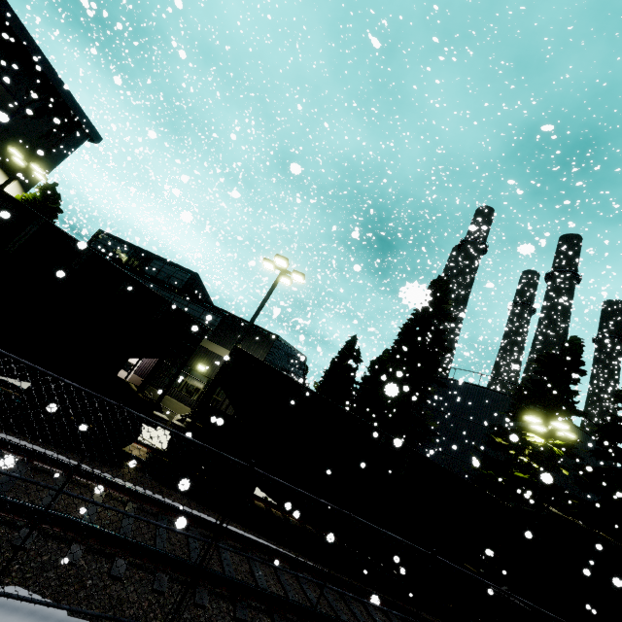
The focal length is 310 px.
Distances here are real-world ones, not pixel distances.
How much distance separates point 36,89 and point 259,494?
29.2 meters

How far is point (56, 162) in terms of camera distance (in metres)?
23.5

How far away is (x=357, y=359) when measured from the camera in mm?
20812

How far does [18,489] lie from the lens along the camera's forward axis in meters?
5.09

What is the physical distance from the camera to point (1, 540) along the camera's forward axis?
3.90 metres

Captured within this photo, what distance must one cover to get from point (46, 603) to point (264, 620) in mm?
3382

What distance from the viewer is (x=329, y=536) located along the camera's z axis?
5.36 meters

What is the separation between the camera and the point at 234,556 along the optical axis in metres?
6.83

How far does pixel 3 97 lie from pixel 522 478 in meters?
39.5

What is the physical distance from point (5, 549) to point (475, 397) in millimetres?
28151

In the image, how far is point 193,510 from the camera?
27.7 ft

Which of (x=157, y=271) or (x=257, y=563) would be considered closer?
(x=257, y=563)

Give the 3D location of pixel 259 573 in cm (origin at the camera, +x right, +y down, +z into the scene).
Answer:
(-107, 552, 653)

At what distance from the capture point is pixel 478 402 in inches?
997

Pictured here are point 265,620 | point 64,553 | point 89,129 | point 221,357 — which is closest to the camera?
point 64,553

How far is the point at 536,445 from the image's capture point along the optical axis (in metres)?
23.1

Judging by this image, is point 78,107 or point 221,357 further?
point 78,107

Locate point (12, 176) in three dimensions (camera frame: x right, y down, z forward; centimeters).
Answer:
(-1946, -876, 2025)

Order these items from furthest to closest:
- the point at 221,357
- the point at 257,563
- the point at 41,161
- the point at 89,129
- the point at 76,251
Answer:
the point at 89,129, the point at 41,161, the point at 221,357, the point at 76,251, the point at 257,563

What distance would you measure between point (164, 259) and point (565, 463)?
34.8m

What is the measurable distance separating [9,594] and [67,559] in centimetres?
85

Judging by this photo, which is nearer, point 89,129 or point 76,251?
point 76,251

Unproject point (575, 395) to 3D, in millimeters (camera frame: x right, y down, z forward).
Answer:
(15661, 4971, 18391)
